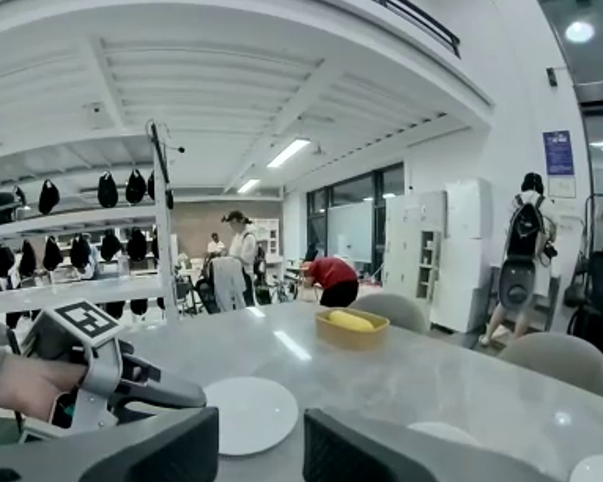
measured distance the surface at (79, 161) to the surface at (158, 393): 172 cm
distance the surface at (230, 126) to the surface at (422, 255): 299 cm
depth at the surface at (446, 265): 253 cm
